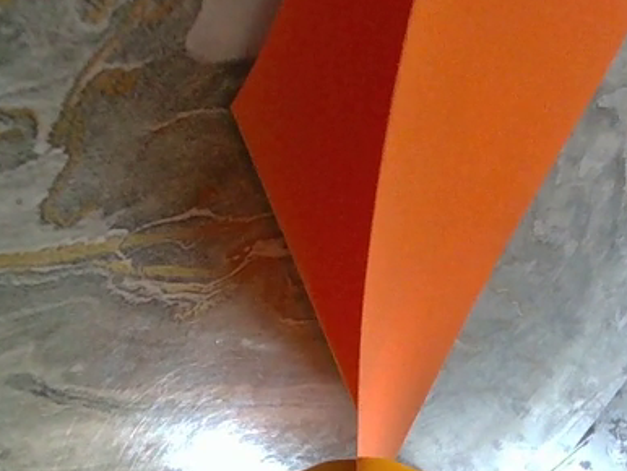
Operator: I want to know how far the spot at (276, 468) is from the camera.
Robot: Depth: 14.7 centimeters.
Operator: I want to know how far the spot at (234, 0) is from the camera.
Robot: Depth: 6.9 centimeters.
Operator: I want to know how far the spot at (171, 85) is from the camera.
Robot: Depth: 7.0 centimeters.
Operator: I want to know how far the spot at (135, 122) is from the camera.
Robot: Depth: 7.0 centimeters.
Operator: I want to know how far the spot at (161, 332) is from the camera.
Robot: Depth: 9.2 centimeters.
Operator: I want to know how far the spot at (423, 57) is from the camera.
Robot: Depth: 7.1 centimeters.
